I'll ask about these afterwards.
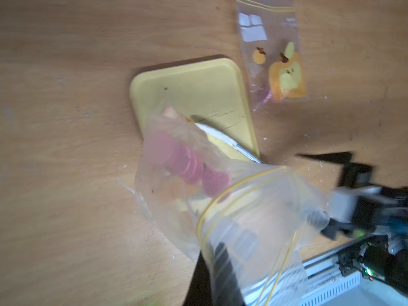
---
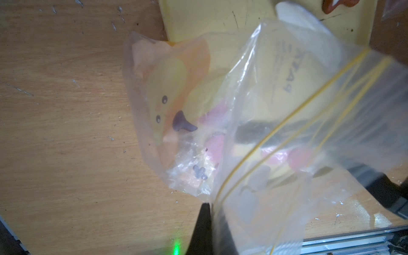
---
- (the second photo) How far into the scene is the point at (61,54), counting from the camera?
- 14.8 cm
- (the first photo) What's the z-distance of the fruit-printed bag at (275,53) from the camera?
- 39.3 cm
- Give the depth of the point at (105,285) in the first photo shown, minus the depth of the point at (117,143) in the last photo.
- 13.0 cm
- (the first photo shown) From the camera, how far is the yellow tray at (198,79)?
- 34.9 cm
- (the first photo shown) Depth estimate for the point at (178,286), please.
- 35.9 cm
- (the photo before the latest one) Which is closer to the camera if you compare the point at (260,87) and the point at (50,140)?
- the point at (50,140)
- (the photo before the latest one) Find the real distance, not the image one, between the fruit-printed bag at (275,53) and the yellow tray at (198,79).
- 19.9 cm
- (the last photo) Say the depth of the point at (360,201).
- 29.6 cm
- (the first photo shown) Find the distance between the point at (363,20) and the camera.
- 46.8 cm
